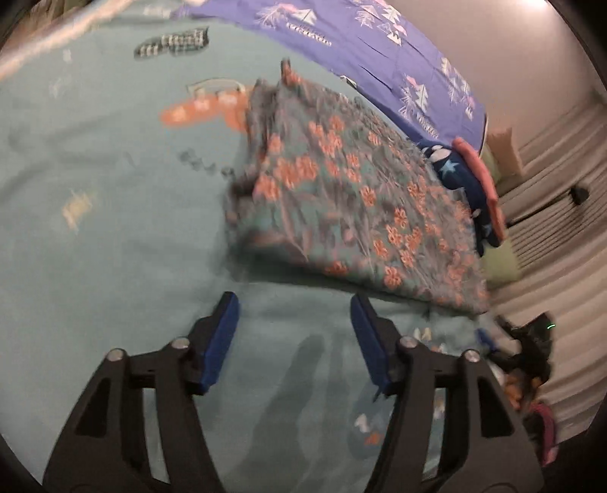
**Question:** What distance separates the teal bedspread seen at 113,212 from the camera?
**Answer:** roughly 124 millimetres

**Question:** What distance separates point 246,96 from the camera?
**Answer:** roughly 235 millimetres

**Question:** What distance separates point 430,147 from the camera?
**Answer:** roughly 566 millimetres

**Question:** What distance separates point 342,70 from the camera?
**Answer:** roughly 562 millimetres

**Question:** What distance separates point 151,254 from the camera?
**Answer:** roughly 118 millimetres

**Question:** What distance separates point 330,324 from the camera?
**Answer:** roughly 132 millimetres

